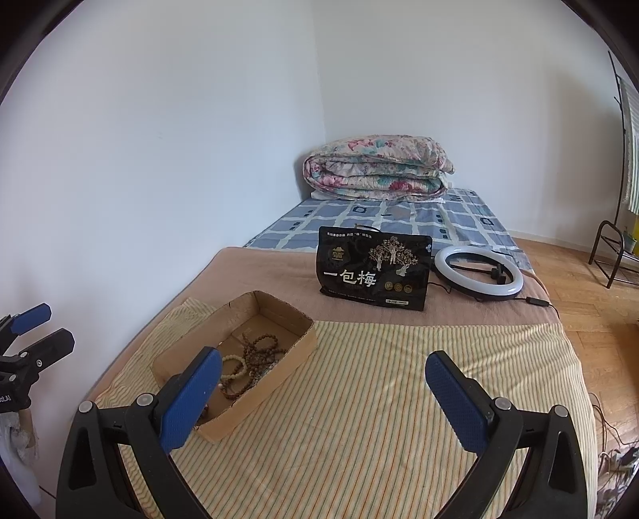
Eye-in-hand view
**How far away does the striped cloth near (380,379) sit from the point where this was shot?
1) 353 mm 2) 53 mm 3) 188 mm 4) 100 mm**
1)

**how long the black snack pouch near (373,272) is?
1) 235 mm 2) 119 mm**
1)

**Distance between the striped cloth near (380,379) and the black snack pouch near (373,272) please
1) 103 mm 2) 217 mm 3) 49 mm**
2)

